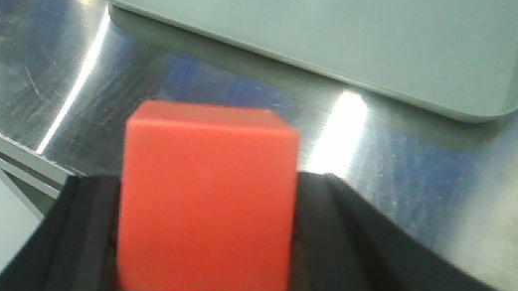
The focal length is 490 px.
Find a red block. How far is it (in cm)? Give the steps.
Pixel: (210, 172)
Endpoints: (121, 194), (293, 207)
Apparent size = sqrt((293 - 121)^2 + (207 - 194)^2) = 172 px
Physical size ≈ 3.3 cm
Depth = focal length * physical size / apparent size = 490 * 3.3 / 172 = 9.4 cm
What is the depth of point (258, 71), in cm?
36.0
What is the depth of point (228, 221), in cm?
9.4
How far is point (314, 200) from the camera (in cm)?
10.3
